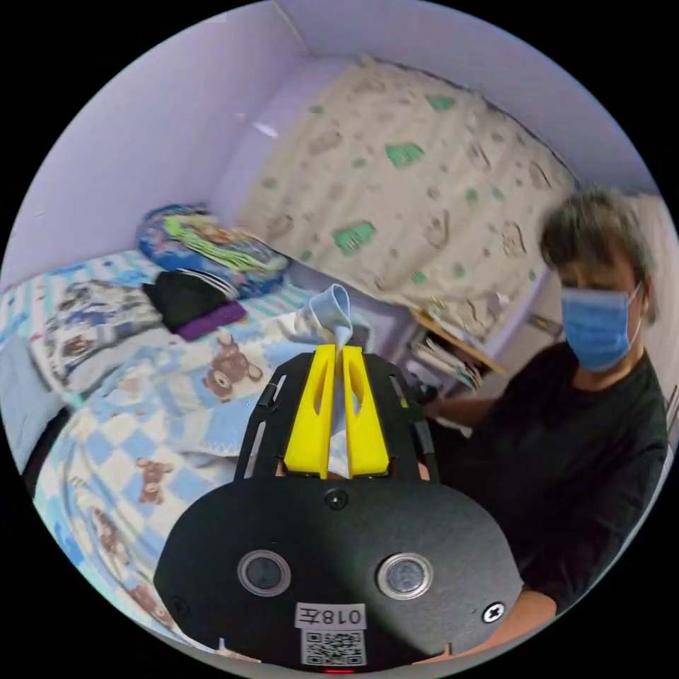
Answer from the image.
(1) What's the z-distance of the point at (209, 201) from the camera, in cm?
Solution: around 135.6 centimeters
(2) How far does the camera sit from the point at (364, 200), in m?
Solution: around 1.182 meters
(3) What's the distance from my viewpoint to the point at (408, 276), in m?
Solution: around 1.401 meters
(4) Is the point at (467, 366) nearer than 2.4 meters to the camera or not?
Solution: yes
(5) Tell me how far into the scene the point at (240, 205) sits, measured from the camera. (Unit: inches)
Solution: around 53.5 inches
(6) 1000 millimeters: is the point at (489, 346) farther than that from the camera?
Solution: yes
